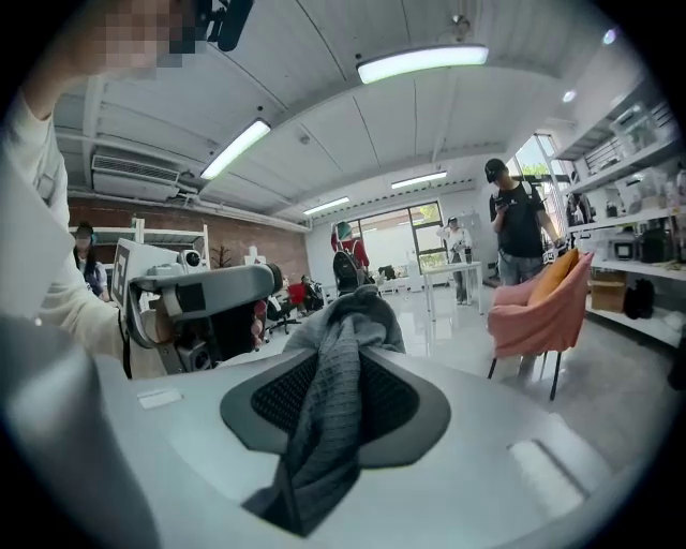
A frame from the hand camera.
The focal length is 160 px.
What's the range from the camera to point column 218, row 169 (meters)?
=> 1.582 m.
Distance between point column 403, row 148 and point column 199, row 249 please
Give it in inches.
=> Close to 159.0 in.
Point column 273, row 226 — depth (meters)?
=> It's about 4.477 m away.
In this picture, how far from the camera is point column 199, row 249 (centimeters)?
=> Somewhere near 240.7 cm.
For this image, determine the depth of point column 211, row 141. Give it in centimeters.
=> I'd say 140.0 cm.
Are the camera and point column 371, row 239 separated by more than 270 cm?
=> yes
